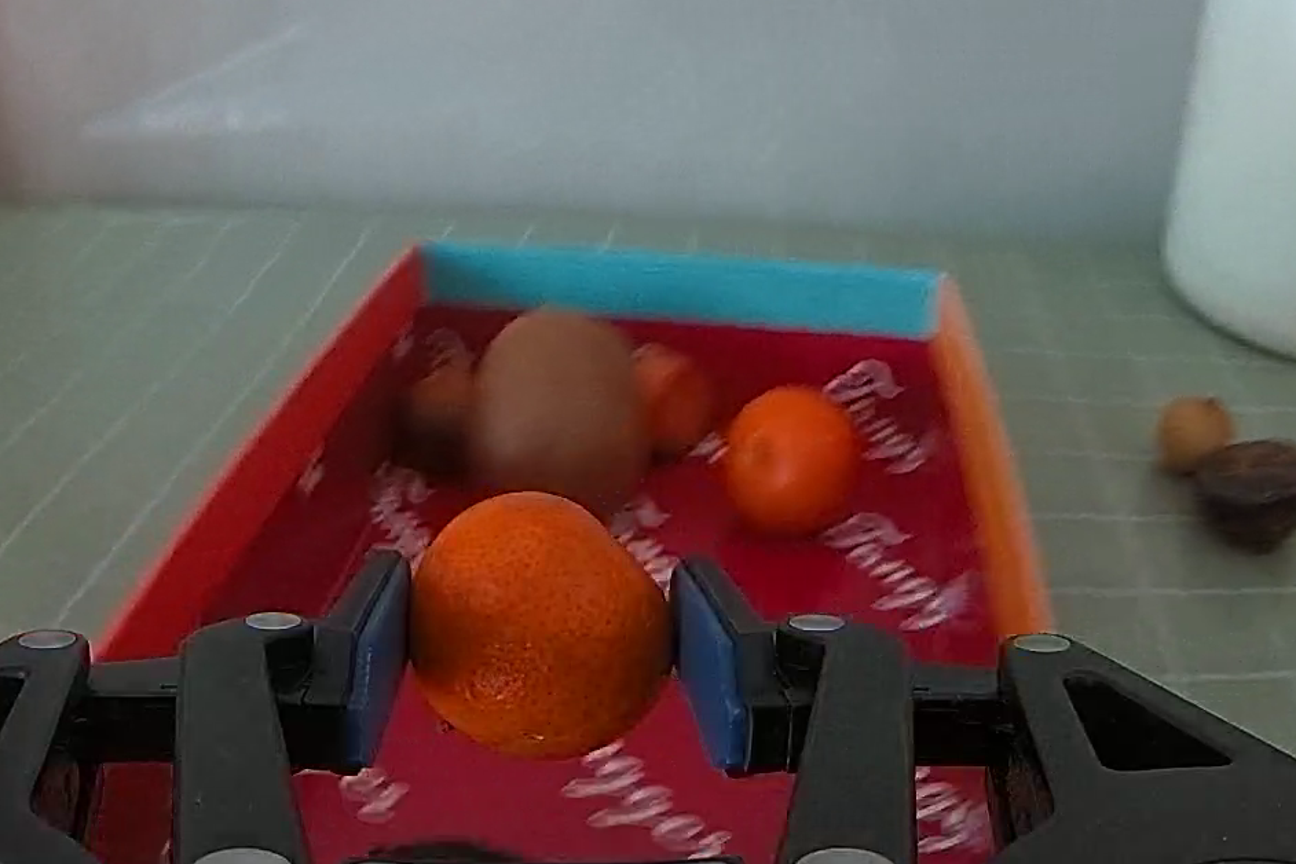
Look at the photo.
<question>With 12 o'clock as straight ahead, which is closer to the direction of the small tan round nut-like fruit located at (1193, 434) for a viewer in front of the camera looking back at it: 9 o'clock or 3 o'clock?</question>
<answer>9 o'clock</answer>
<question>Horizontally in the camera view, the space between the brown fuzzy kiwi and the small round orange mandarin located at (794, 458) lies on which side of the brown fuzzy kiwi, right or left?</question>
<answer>right</answer>
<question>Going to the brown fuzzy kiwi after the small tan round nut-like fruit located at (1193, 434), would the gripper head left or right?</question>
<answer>left</answer>
